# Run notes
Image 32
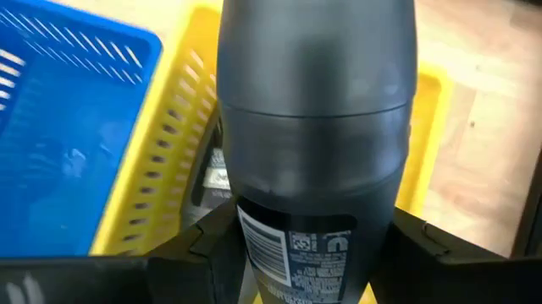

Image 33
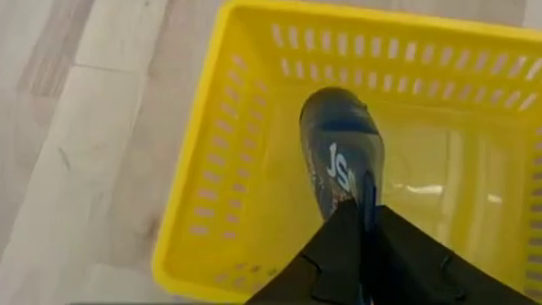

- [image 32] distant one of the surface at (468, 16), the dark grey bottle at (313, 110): the surface at (468, 16)
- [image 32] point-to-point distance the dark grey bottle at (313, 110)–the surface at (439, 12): 17 centimeters
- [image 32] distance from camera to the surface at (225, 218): 8 centimeters
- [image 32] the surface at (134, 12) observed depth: 17 centimeters
